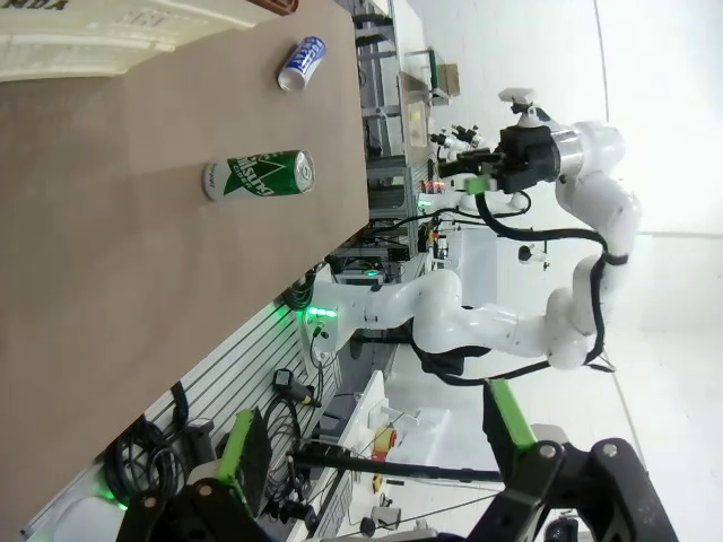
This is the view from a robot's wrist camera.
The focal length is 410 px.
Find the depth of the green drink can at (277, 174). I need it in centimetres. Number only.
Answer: 45.1
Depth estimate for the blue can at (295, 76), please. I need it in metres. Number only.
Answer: 0.652
